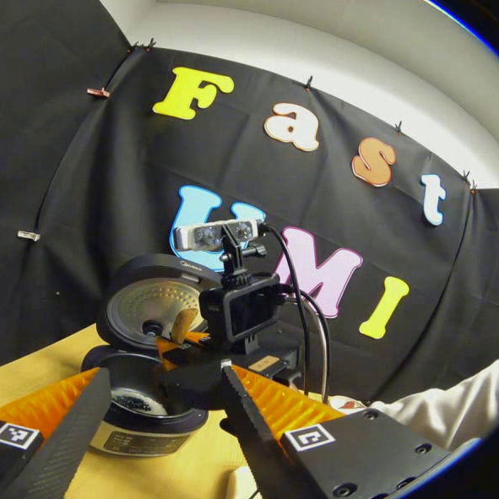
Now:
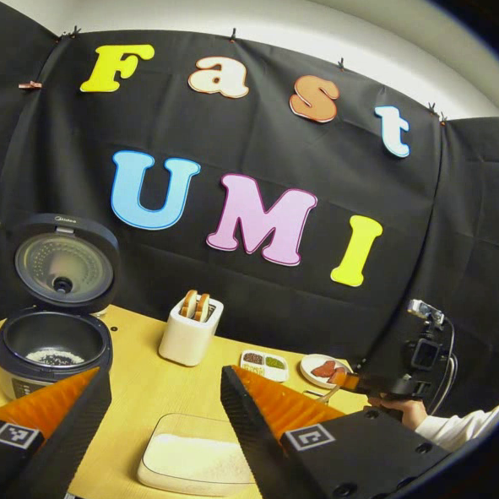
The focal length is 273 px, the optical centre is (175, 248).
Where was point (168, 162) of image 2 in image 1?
[235, 206]
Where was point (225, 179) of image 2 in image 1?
[286, 231]
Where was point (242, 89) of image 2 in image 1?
[313, 143]
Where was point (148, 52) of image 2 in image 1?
[227, 85]
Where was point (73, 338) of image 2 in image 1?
[150, 380]
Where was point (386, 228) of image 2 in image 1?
[412, 289]
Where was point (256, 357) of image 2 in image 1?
hidden
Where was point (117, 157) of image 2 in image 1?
[184, 191]
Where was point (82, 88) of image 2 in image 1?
[155, 108]
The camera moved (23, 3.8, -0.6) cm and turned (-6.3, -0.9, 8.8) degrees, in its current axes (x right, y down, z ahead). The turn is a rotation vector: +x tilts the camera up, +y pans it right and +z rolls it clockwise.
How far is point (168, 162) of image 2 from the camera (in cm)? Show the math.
Match in image 1: (235, 206)
Lens distortion: too large to triangulate
Depth ≈ 97.5 cm
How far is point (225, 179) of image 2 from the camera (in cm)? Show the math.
Match in image 1: (286, 231)
Lens distortion: too large to triangulate
Depth ≈ 95.0 cm
